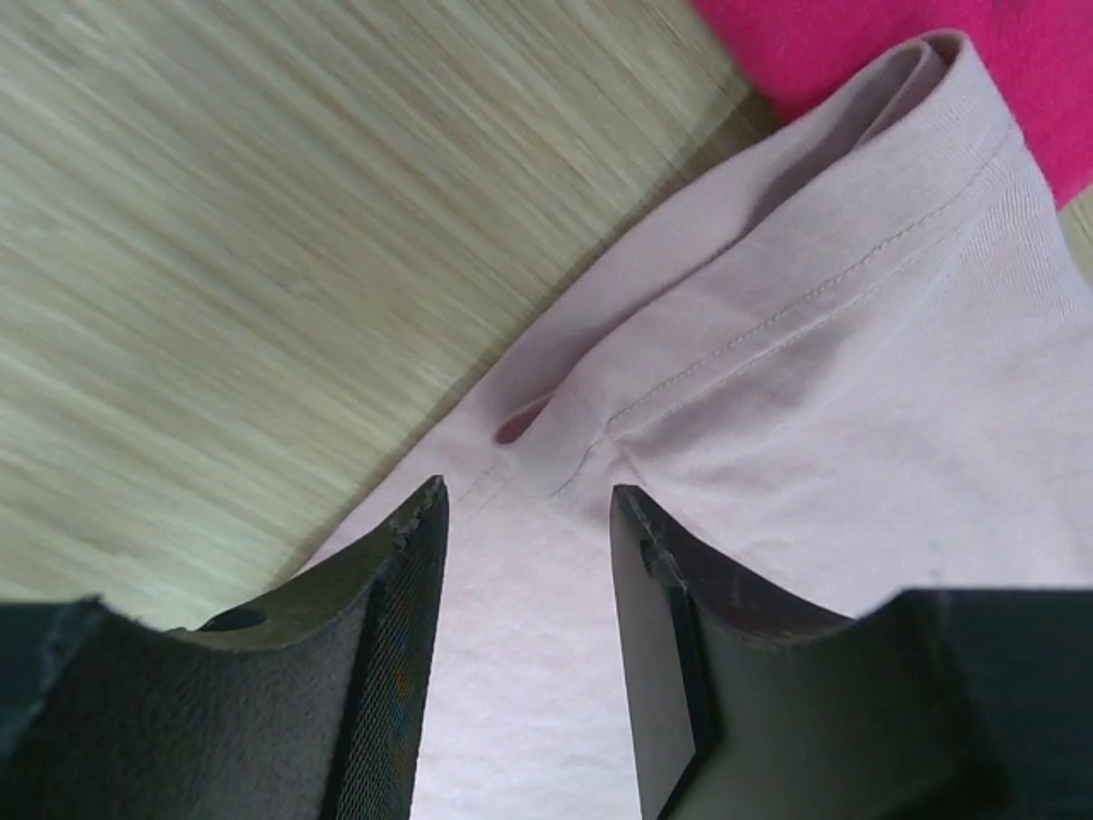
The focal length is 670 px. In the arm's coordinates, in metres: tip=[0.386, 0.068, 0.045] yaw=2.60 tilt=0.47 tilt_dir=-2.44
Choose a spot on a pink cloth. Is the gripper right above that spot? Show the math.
Pink cloth: at (798, 50)
Going straight down, the gripper lands at: (524, 467)
Gap right in the picture ≈ 0.054 m
Gap up in the picture ≈ 0.089 m
Picture right, in the arm's axes = (cos(yaw), sin(yaw)) = (cos(2.60), sin(2.60)) = (-0.857, 0.516)
Picture up, in the arm's axes = (-sin(yaw), cos(yaw)) = (-0.516, -0.857)
Move = gap right × picture right + gap up × picture up = 0.054 × (-0.857, 0.516) + 0.089 × (-0.516, -0.857) = (-0.092, -0.048) m
New position = tip + move = (0.386, 0.068) + (-0.092, -0.048) = (0.294, 0.020) m
Distance to move = √((-0.092)² + (-0.048)²) = 0.104 m
Lined up (within 0.02 m)? 0.104 ≥ 0.02, so no
